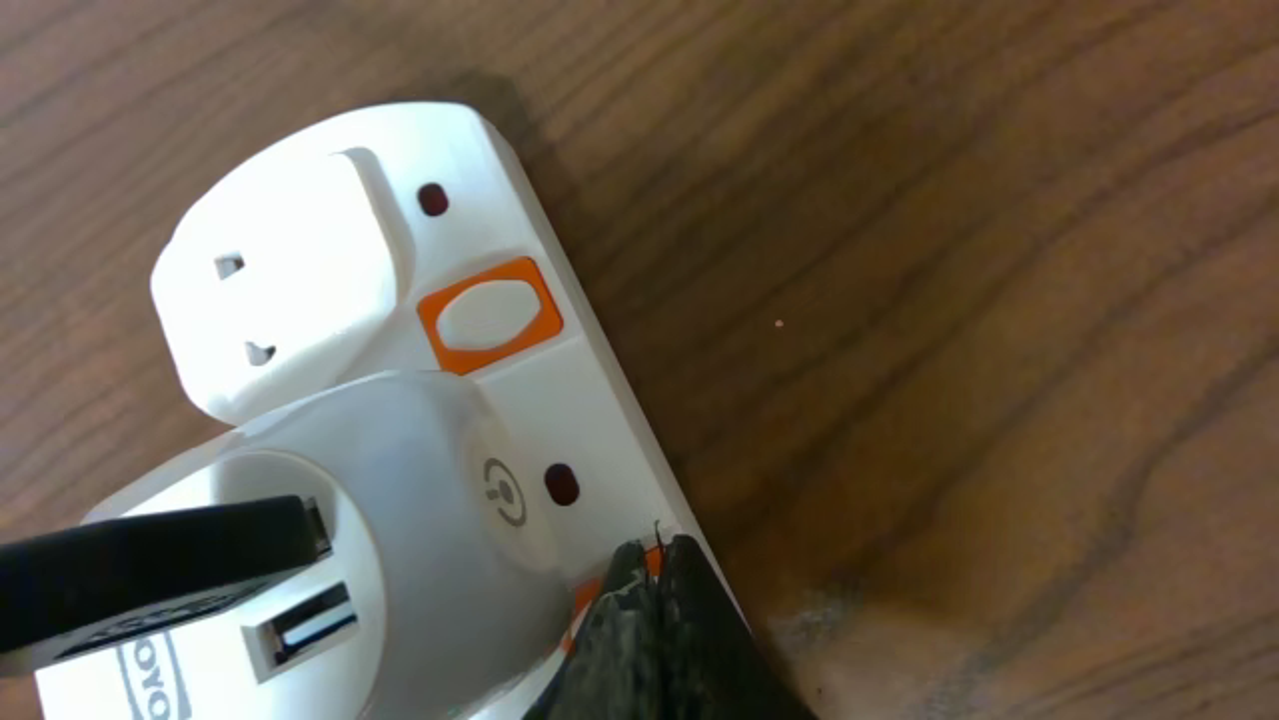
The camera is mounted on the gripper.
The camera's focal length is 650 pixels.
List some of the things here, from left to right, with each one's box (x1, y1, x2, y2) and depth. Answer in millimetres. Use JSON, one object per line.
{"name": "white plug adapter", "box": [36, 372, 572, 720], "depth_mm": 72}
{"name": "white power strip", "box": [38, 104, 709, 720], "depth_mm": 108}
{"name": "white plug adapter", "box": [152, 152, 400, 424], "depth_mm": 114}

